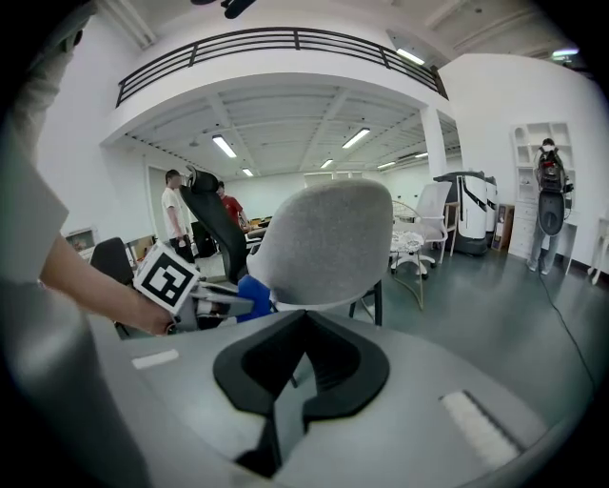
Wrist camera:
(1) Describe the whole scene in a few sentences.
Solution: This is a fisheye view of a bright indoor workspace with white walls, a dark smooth floor and an upper level overhead. A grey chair stands in the middle, with a dark gripper in front of it and a person's arm reaching in from the left. A few people stand further back, and there are shelves and more furniture around the room.
(2) The point at (254, 296) is less than 35 centimetres from camera, true?
Solution: yes
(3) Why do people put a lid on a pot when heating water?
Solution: A lid traps heat and steam, so the water boils faster.
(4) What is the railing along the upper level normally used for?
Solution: It is normally used to keep people from falling off the upper level.
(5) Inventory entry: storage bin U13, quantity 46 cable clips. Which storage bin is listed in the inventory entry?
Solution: The entry lists storage bin U13.
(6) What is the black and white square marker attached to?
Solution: It is on the handheld device next to the person's hand on the left.
